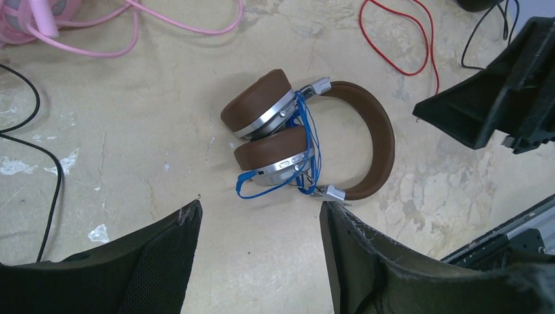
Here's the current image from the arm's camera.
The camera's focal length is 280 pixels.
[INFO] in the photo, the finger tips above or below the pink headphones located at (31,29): Below.
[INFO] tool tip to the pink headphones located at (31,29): 20.6 cm.
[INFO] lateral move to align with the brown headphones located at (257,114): Left 1.4 cm.
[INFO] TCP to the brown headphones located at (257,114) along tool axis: 12.4 cm.
